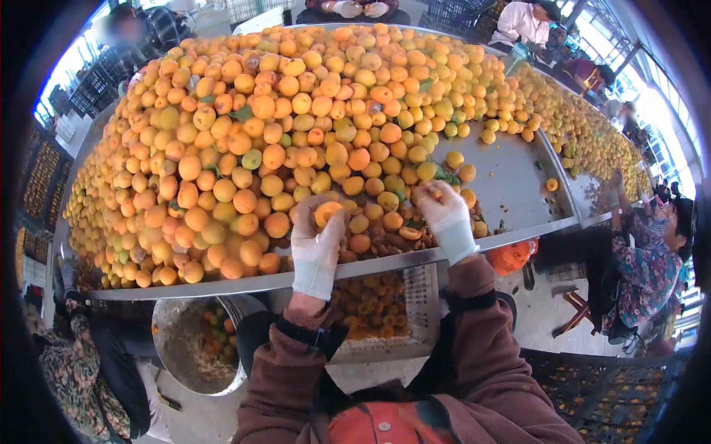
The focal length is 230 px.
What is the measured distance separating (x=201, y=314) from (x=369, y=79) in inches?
34.03

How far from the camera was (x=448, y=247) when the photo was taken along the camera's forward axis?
1.006ft

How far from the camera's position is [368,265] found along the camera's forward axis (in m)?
0.424

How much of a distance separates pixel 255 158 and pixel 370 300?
0.596 metres

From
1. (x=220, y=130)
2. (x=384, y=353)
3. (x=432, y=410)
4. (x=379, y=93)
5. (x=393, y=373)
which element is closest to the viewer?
(x=432, y=410)

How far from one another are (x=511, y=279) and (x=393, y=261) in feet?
2.624

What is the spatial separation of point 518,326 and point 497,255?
384 mm

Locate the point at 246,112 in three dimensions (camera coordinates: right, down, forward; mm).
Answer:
(-225, -237, 347)

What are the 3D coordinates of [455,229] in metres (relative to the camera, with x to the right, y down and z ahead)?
(0.126, -0.009, 0.299)

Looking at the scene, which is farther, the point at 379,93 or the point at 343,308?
the point at 343,308

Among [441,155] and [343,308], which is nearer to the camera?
[441,155]

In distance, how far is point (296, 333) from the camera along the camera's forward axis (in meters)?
0.275

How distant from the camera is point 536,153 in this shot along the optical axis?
0.610 meters

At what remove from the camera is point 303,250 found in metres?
0.284

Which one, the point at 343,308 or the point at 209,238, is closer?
the point at 209,238

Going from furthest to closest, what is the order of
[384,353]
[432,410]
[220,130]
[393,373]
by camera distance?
1. [393,373]
2. [384,353]
3. [220,130]
4. [432,410]

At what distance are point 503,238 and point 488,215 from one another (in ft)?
0.295

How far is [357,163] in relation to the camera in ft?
1.460

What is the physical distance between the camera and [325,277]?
283mm

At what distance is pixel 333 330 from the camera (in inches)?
13.22

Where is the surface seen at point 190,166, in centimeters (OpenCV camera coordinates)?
(-32.0, -13.0, 31.6)

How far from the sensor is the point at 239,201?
0.363m

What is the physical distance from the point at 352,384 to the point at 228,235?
67.6 centimetres
